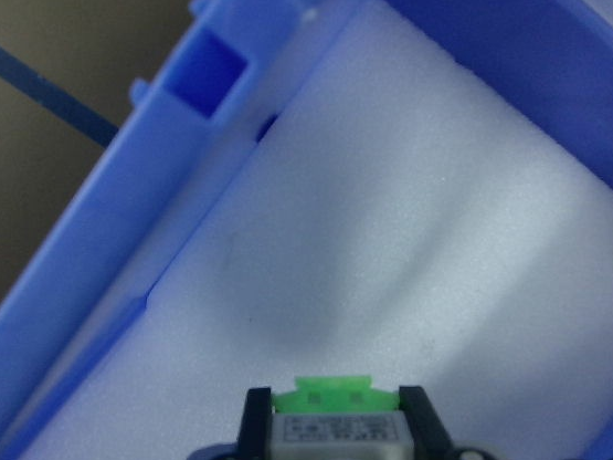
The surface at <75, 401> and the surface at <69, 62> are 0.140 meters apart.
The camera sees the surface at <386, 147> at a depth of 0.205 meters.
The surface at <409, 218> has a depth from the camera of 0.209 meters.
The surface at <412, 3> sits 0.187 meters from the camera.
